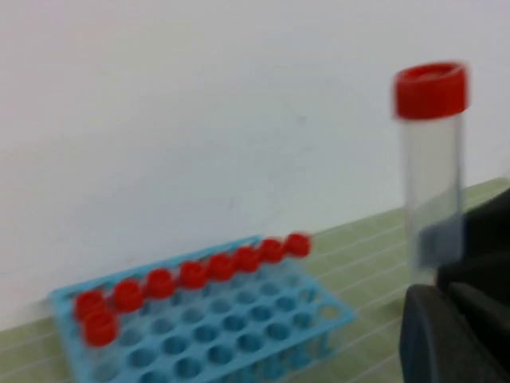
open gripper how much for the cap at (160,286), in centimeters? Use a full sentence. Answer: A gripper closing on the cap at (160,286) needs an opening of about 2.6 centimeters.
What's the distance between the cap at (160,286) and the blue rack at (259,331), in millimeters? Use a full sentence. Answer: The estimated distance from the blue rack at (259,331) to the cap at (160,286) is 110 millimeters.
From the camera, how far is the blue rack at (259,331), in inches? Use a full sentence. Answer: In camera coordinates, the blue rack at (259,331) has a depth of 19.3 inches.
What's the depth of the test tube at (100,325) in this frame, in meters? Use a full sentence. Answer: From the lens, the test tube at (100,325) is about 0.423 meters away.
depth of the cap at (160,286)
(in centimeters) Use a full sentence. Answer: The camera sees the cap at (160,286) at a depth of 46.0 centimeters.
